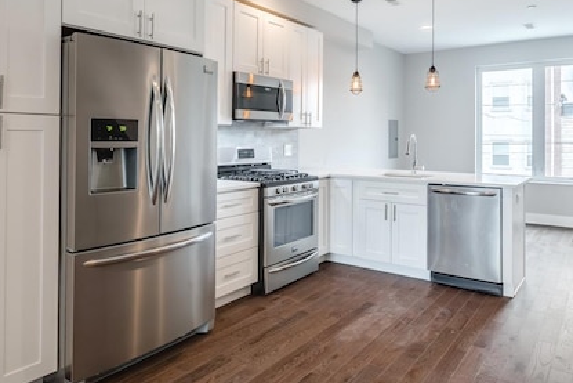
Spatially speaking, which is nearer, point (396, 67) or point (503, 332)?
point (503, 332)

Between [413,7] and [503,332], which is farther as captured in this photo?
[413,7]

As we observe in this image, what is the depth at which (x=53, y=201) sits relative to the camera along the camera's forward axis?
2.30 meters

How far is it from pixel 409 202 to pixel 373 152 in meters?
2.84

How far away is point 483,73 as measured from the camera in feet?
22.1

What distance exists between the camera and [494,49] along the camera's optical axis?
654 cm

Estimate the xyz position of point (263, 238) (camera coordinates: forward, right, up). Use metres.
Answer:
(3.64, -0.18, -0.36)

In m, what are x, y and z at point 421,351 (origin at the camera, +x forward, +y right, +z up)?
(2.75, 0.82, -0.96)

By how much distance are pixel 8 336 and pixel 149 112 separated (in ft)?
4.03

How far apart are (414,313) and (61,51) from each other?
110 inches

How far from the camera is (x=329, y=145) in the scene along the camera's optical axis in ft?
18.5

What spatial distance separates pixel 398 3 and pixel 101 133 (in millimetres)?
3548

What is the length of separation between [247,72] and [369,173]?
154cm

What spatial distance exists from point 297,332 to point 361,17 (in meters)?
3.77

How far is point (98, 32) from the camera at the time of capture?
7.90 ft

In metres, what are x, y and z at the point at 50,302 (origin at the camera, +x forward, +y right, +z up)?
(2.34, -1.14, -0.53)

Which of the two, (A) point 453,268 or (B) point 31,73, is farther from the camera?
(A) point 453,268

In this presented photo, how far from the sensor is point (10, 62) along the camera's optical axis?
2.09 m

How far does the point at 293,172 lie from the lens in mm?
4234

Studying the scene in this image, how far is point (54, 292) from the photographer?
7.70ft

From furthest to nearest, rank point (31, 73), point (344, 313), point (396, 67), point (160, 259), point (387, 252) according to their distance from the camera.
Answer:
point (396, 67)
point (387, 252)
point (344, 313)
point (160, 259)
point (31, 73)

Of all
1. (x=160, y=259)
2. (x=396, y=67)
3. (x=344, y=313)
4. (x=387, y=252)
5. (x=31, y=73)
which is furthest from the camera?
(x=396, y=67)

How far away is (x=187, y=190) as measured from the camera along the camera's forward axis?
274 cm
